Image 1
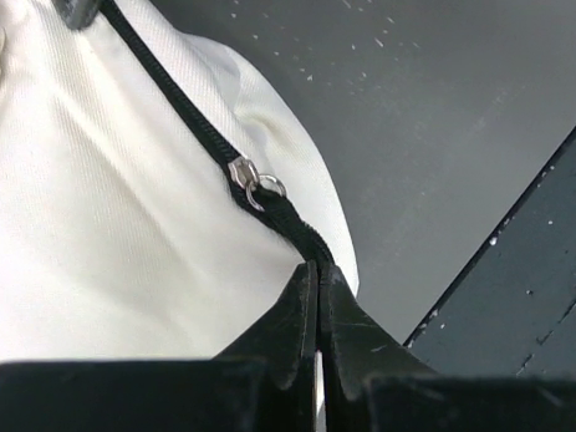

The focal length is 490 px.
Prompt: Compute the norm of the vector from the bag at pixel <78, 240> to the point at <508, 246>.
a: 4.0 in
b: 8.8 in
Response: b

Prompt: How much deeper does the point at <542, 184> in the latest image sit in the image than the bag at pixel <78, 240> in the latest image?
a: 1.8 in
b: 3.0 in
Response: a

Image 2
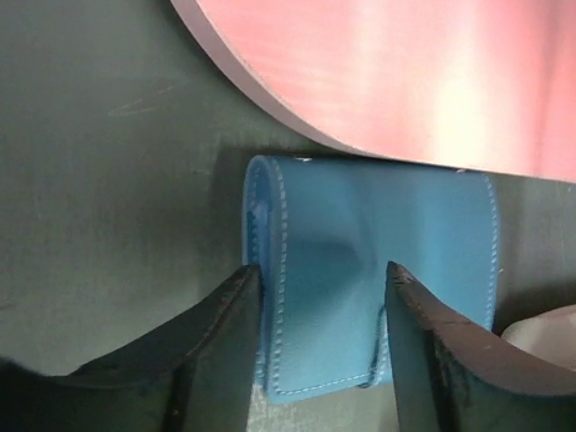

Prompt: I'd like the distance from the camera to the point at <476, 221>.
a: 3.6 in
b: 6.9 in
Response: b

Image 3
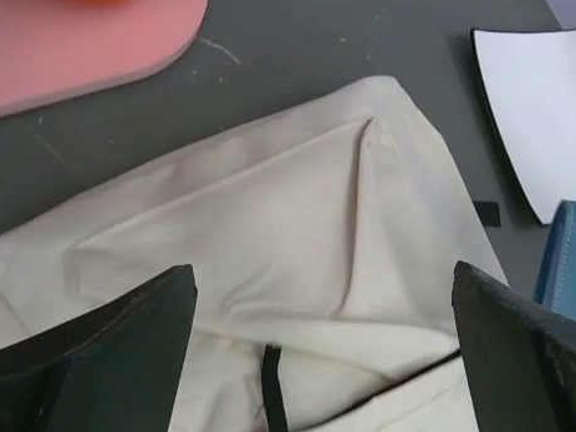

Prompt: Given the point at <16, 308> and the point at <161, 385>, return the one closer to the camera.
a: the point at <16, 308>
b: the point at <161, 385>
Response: b

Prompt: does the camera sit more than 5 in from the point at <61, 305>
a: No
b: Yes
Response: b

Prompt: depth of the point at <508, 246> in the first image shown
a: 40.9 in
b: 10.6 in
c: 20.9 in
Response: b

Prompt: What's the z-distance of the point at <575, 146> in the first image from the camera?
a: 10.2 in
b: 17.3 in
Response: a

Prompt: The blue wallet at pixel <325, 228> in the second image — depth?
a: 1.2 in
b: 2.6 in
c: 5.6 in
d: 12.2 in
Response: c

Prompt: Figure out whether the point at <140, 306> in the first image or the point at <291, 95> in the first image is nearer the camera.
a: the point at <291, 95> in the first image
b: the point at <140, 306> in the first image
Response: b

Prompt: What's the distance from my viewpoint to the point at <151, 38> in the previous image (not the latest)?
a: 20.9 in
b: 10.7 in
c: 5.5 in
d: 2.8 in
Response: c

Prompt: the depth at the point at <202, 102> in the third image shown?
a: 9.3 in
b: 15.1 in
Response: b

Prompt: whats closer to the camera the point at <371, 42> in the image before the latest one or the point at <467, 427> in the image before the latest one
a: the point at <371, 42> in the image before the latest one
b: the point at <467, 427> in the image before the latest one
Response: b

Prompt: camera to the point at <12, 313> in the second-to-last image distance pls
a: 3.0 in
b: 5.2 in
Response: b

